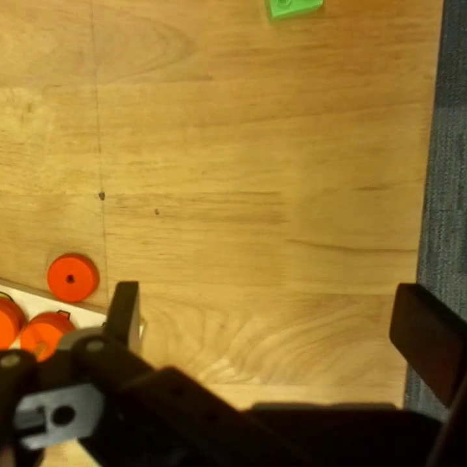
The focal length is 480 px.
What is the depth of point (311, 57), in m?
0.32
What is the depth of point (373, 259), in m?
0.35
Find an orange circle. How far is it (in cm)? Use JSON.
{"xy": [71, 273], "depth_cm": 35.6}
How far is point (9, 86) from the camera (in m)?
0.34
